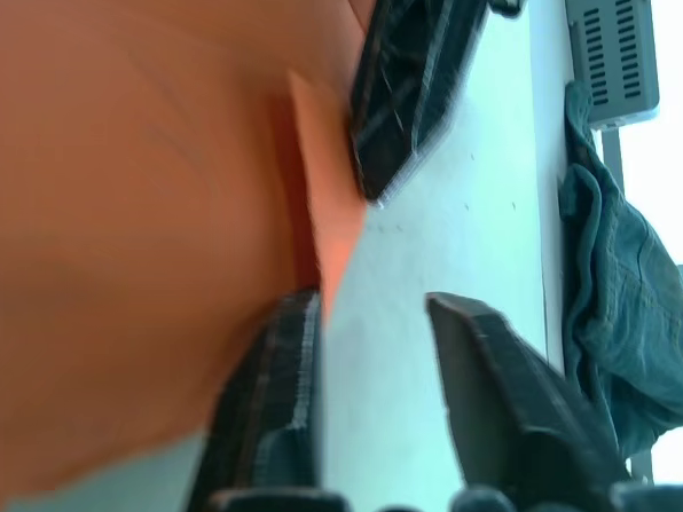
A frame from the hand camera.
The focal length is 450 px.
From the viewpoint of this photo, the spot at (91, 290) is 7.3 cm away.
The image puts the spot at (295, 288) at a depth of 10.1 cm.
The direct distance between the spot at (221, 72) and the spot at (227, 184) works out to 2.6 cm.
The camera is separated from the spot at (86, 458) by 7.0 cm.
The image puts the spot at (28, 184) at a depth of 6.8 cm.
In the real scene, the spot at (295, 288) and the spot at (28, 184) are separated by 5.3 cm, point to point.
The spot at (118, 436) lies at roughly 7.1 cm from the camera.
